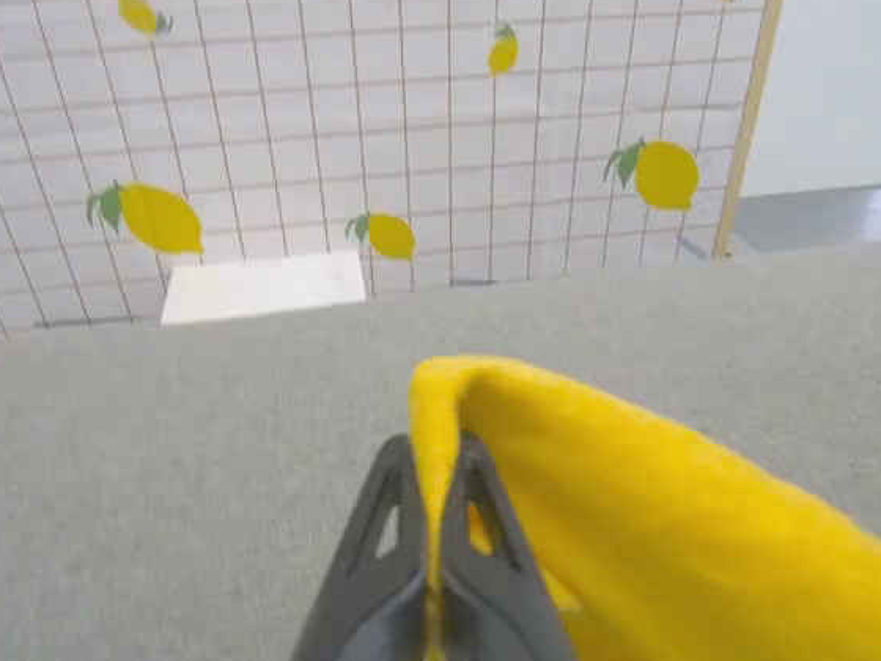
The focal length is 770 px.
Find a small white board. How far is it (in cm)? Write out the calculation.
Location: (257, 287)
Opposite edges: (167, 296), (364, 278)
Apparent size = sqrt((364 - 167)^2 + (296 - 278)^2) = 198 px
Actual size ≈ 22.4 cm
Depth = focal length * actual size / apparent size = 770 * 22.4 / 198 = 87.1 cm
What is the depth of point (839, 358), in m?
0.34
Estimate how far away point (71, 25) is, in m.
0.72
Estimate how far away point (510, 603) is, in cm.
7.3
